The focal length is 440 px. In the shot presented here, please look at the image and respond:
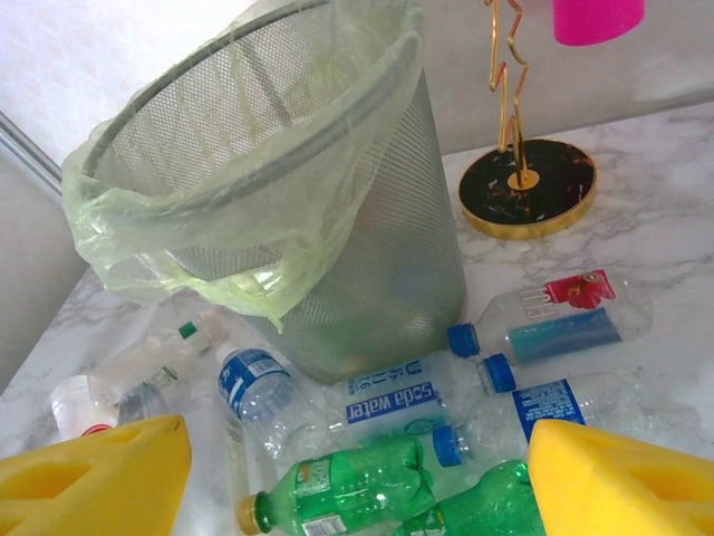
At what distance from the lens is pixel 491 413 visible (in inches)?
13.11

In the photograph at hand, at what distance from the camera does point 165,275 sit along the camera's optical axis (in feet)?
0.894

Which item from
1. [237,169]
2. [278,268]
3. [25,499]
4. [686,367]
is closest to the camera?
[25,499]

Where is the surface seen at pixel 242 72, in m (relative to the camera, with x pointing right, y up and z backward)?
(-0.108, 0.189, -0.413)

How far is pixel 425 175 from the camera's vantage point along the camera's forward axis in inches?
12.05

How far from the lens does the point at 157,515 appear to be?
0.265 feet

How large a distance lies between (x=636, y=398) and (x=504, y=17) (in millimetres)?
423

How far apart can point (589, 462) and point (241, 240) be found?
18.9 cm

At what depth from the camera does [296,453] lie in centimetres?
37.7

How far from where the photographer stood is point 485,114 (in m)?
0.604

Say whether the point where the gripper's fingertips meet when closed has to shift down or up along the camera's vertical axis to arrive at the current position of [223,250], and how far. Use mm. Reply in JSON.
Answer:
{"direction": "up", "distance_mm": 47}

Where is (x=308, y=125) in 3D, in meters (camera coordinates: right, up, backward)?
(-0.024, 0.072, -0.217)

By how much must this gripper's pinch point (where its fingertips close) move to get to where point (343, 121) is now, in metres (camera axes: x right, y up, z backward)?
(-0.007, 0.111, -0.125)

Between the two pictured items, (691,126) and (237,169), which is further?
(691,126)

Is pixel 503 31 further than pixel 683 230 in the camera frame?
Yes

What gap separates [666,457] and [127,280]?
275 mm

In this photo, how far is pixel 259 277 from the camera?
0.270m

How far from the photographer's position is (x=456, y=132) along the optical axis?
2.076 feet

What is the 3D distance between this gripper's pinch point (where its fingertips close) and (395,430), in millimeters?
281

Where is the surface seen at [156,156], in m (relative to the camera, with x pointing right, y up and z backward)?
(-0.173, 0.099, -0.378)

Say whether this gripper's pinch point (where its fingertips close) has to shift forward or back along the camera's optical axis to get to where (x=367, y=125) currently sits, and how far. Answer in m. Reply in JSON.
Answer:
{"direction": "forward", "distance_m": 0.133}

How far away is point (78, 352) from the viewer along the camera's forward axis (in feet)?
2.151

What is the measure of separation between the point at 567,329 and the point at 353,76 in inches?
11.35

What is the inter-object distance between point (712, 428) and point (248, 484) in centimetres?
37.3

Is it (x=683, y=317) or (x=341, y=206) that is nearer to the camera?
(x=341, y=206)

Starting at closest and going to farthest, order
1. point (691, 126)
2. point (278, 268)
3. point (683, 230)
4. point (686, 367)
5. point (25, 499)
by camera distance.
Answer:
point (25, 499)
point (278, 268)
point (686, 367)
point (683, 230)
point (691, 126)

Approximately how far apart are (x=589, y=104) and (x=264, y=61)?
0.422 meters
